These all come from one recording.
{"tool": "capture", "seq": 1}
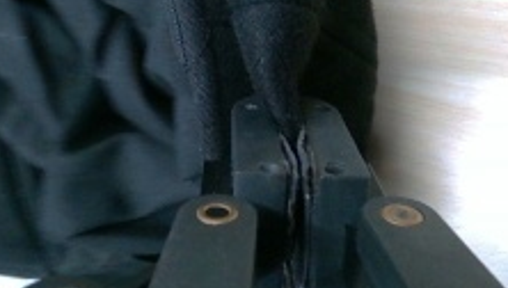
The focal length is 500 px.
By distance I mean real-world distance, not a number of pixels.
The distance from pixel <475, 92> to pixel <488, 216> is 1.5 in.
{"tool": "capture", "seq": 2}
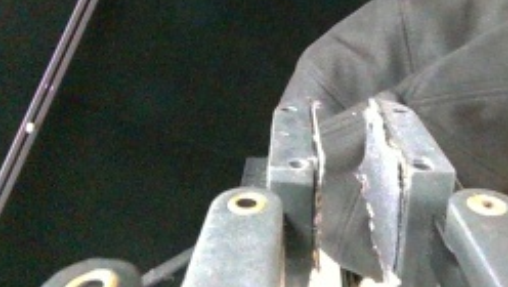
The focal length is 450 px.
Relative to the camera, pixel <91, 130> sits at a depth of 48.8 in.
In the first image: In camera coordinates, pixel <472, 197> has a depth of 6.1 in.
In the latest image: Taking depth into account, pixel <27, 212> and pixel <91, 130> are 10.4 in apart.
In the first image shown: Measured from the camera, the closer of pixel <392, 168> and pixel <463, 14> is pixel <463, 14>.
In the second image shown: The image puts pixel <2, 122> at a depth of 45.2 in.
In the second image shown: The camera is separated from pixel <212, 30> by 50.2 in.
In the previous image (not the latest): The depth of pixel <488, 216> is 6.1 in.
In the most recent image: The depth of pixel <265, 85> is 53.7 in.
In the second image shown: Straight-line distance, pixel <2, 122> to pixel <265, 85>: 27.2 in.
